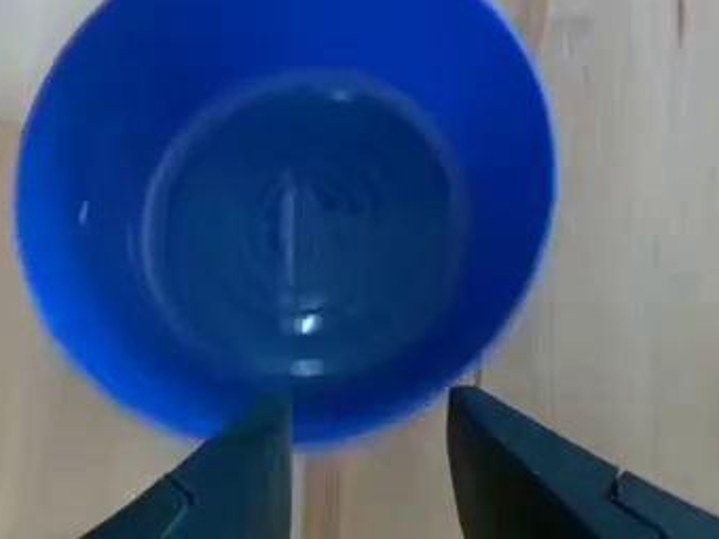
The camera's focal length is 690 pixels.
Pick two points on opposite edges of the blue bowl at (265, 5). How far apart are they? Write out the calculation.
Physical size ≈ 11.9 cm
Edges: (17, 187), (552, 187)
Apparent size = 552 - 17 = 535 px
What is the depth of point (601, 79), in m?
0.188
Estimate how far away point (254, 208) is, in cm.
19.4
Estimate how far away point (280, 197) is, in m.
0.194
